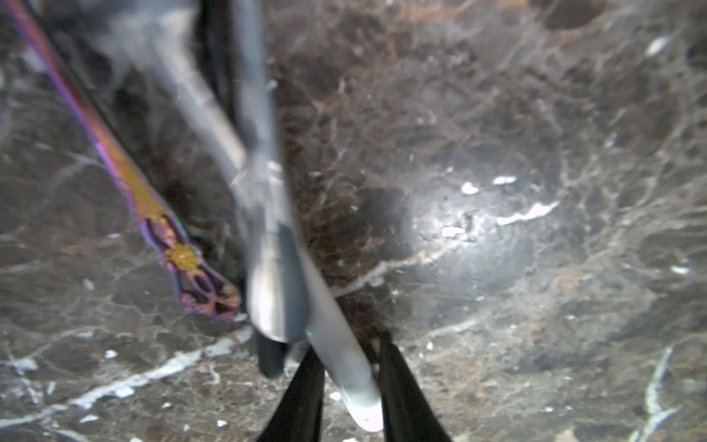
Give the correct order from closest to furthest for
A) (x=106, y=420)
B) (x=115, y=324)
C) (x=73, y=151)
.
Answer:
(x=73, y=151), (x=115, y=324), (x=106, y=420)

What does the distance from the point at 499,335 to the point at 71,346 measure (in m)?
0.160

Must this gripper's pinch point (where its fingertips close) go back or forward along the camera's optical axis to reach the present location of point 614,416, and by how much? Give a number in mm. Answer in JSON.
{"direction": "forward", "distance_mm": 17}

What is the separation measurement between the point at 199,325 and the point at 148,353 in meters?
0.026

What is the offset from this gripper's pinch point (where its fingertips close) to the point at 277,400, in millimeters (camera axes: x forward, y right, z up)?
(11, -30, -24)

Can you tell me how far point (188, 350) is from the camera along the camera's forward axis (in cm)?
9.4

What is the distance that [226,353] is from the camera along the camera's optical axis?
3.72 inches

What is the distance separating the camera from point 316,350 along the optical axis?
0.081 metres

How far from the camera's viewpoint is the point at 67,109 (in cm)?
6.1

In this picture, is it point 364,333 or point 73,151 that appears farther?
point 364,333

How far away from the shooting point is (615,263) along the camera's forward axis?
0.081 m

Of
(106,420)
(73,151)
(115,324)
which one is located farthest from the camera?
(106,420)

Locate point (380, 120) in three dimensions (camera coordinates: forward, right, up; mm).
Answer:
(63, 8, 22)

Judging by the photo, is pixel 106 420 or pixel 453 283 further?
pixel 106 420

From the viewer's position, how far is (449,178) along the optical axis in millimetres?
69

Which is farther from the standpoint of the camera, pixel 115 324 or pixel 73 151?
pixel 115 324

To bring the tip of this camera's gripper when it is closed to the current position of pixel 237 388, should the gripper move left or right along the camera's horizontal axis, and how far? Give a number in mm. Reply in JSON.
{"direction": "left", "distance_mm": 45}

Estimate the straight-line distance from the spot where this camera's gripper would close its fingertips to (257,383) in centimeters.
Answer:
4.0

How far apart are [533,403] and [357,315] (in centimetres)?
9.2

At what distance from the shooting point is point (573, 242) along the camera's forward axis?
0.077 meters

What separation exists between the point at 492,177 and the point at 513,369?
0.079m

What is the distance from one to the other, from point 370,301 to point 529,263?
2.10 inches

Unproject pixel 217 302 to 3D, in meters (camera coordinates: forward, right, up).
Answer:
(0.083, -0.044, -0.028)

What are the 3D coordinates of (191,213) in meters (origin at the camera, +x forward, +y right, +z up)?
(0.072, -0.045, 0.000)

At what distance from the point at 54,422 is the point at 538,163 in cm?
21.3

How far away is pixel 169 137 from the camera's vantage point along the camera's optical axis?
6.4cm

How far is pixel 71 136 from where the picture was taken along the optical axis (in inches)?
2.50
